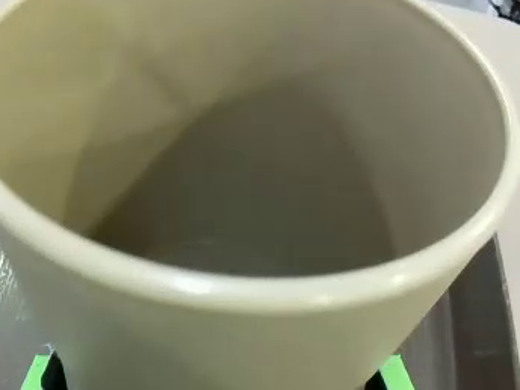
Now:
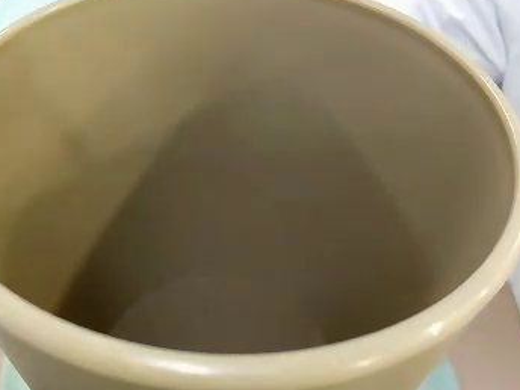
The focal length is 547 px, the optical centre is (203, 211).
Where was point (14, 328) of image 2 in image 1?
on the gripper
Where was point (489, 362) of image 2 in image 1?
out of view
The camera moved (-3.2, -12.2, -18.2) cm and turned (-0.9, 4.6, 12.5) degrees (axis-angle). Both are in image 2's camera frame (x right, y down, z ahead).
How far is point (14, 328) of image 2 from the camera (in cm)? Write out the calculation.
Match in image 1: it moves with the camera, so can't triangulate
Estimated depth ≈ 5.4 cm
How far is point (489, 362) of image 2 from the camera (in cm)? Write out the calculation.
Match in image 1: out of view, so can't triangulate
Estimated depth ≈ 43.4 cm
